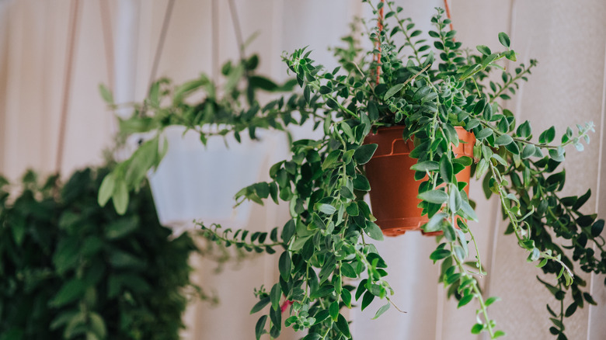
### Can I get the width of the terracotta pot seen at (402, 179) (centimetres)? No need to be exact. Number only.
13

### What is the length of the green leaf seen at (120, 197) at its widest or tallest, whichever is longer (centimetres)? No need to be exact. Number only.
5

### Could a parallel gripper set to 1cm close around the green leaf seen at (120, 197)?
No.

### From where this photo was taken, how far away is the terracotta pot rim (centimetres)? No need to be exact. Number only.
101

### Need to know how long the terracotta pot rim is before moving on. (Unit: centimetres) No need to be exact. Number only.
12

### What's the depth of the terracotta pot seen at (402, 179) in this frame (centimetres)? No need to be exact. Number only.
101

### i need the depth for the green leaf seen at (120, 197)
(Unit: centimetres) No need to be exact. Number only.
129

